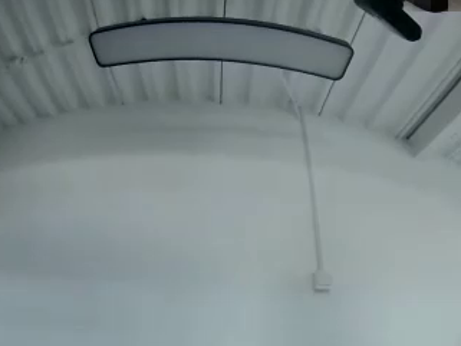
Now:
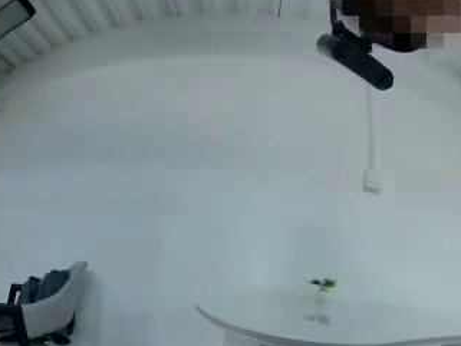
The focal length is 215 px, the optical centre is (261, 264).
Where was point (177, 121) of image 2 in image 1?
[120, 232]
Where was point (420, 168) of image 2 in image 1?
[366, 253]
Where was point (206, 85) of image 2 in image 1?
[147, 189]
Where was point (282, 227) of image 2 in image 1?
[234, 342]
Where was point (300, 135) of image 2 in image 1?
[245, 241]
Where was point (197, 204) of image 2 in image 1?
[147, 326]
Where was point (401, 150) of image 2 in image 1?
[346, 238]
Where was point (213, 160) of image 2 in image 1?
[159, 277]
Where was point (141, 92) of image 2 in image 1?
[83, 196]
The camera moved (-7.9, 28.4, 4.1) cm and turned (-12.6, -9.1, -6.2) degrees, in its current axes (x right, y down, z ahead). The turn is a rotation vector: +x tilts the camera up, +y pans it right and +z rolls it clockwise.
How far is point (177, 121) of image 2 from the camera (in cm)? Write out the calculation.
In image 1: (120, 232)
Lens distortion: too large to triangulate
Estimated depth ≈ 91.3 cm
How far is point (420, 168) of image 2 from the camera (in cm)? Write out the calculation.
In image 1: (366, 253)
Lens distortion: too large to triangulate
Estimated depth ≈ 93.2 cm
